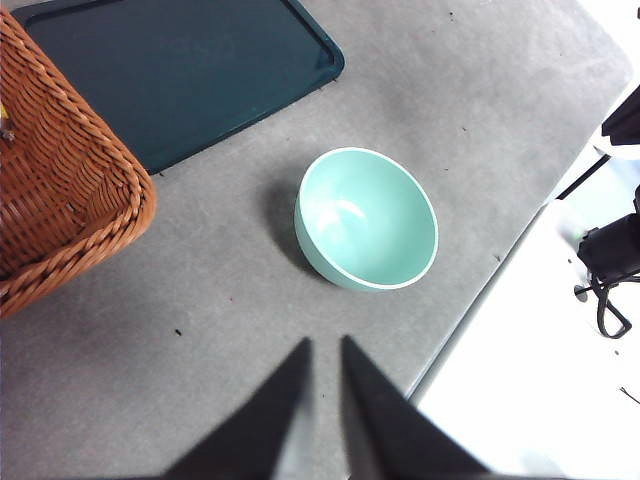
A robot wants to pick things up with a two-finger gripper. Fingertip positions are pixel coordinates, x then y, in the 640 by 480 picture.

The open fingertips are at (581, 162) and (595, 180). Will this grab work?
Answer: Yes

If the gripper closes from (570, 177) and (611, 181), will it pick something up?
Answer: No

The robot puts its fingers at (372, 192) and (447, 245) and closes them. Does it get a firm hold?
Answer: No

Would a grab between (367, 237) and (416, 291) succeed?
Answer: Yes

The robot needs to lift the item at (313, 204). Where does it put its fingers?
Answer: [[352, 237], [435, 291]]

